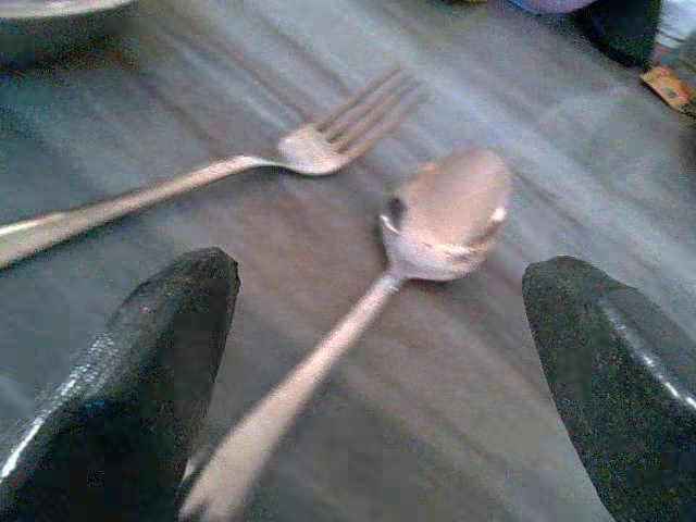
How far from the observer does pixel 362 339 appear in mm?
133

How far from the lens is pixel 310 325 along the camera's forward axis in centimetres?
12.9

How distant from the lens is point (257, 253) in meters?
0.138

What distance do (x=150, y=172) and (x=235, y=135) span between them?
3.7cm

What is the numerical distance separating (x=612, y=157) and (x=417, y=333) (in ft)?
0.771

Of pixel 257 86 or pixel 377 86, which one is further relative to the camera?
pixel 377 86

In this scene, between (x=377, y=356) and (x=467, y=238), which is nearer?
(x=377, y=356)

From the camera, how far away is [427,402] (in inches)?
5.08

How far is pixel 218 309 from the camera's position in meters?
0.086

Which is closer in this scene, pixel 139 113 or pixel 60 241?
pixel 60 241

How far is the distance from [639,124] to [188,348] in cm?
40.4

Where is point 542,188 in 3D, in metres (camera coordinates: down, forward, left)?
(-0.033, 0.231, -0.103)

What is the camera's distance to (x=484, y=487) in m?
0.120

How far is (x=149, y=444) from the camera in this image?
0.206 feet

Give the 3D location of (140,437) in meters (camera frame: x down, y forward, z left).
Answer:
(0.026, 0.061, 0.029)

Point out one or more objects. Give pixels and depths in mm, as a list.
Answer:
- spoon [435,222]: 158 mm

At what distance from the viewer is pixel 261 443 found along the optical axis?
10.3 cm

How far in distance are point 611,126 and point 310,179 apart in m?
0.275
